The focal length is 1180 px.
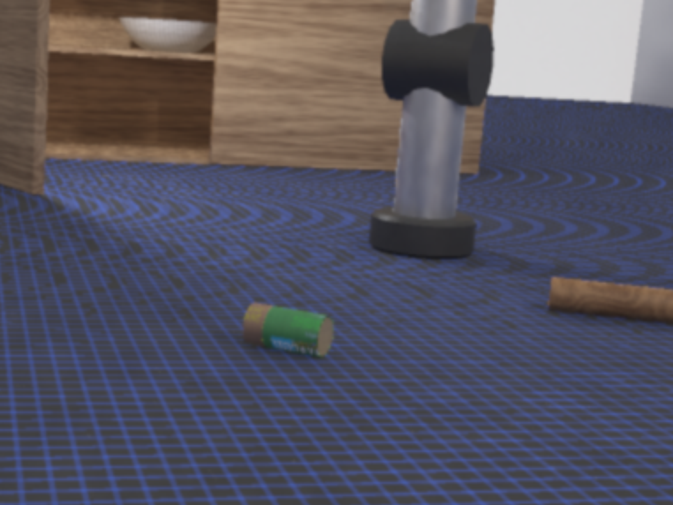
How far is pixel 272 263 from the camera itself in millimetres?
1001

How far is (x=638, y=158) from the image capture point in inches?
95.00

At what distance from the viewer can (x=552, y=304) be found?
34.98 inches

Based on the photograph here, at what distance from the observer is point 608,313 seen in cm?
88.4

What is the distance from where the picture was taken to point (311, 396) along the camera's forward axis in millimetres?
635

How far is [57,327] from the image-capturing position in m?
0.733

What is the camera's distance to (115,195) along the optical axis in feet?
4.408

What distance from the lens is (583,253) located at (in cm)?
118.2
